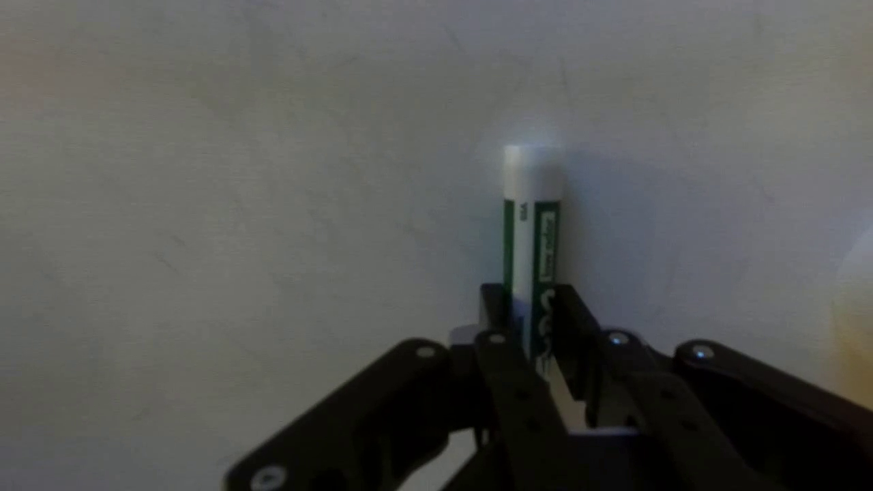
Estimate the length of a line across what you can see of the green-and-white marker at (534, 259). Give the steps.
True size ≈ 1.6 cm
Endpoints: (504, 259), (555, 260)
Size in the image = √((555 - 504)² + (260 - 259)²) = 51 px
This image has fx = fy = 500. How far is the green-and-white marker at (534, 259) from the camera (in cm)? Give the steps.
Distance = focal length · true size / size in the image = 500 · 1.6 / 51 = 15.7 cm
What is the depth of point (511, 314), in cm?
15.5
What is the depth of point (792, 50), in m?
0.149
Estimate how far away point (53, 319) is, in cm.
19.1
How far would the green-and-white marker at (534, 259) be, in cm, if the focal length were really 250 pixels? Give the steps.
Distance = focal length · true size / size in the image = 250 · 1.6 / 51 = 7.8 cm
